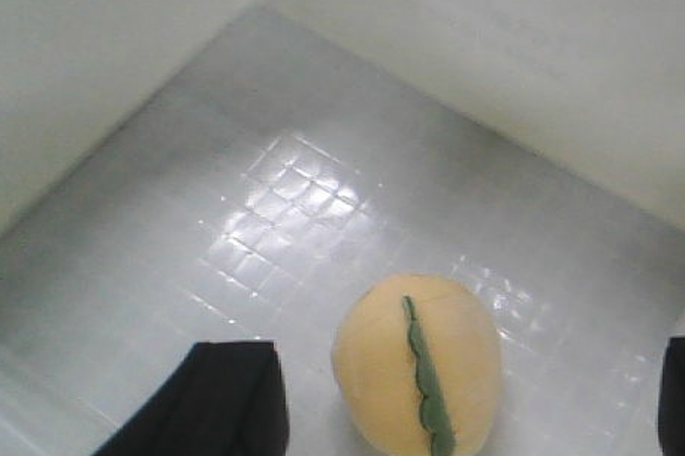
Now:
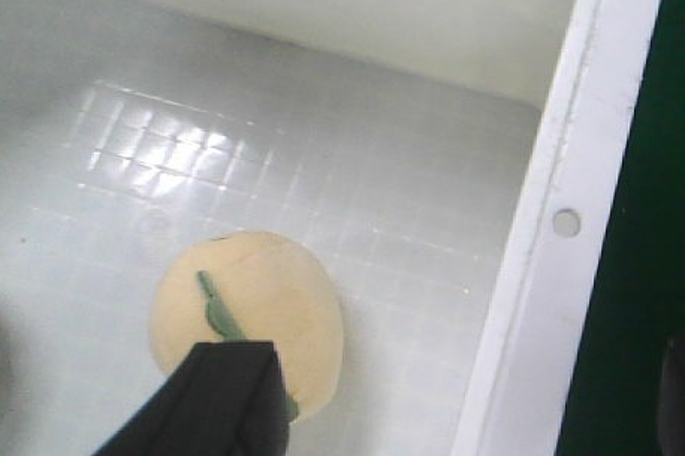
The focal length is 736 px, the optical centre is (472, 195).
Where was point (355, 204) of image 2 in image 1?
[521, 284]
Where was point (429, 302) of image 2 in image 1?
[572, 395]
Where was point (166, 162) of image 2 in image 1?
[365, 203]
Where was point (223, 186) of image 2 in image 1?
[409, 236]
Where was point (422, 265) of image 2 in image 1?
[572, 358]
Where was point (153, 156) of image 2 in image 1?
[355, 195]
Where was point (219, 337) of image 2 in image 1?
[412, 357]
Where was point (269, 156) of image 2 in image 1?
[455, 222]
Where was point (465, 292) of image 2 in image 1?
[607, 395]
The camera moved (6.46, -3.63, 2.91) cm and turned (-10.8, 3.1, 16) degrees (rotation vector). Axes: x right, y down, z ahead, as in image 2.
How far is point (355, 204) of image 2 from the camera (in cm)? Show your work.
Same point in image 1: (521, 284)
Lens distortion: small
Corrected for the turn = (521, 284) rotated by (10.8, -3.1, -16) degrees = (485, 135)
Disparity in x = 485 - 355 = 130 px
Pixels from centre = 485 - 472 = 13 px
Depth = (focal length * move right - pixels from centre * move ahead) / disparity = (736 * 6.46 - 13 * 2.91) / 130 = (4754.56 - 37.83) / 130 = 4716.73 / 130 = 36.3 cm
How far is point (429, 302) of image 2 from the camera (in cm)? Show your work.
Same point in image 1: (572, 395)
Lens distortion: small
Corrected for the turn = (572, 395) rotated by (10.8, -3.1, -16) degrees = (560, 224)
Disparity in x = 560 - 429 = 131 px
Pixels from centre = 560 - 472 = 88 px
Depth = (focal length * move right - pixels from centre * move ahead) / disparity = (736 * 6.46 - 88 * 2.91) / 131 = (4754.56 - 256.08) / 131 = 4498.48 / 131 = 34.3 cm
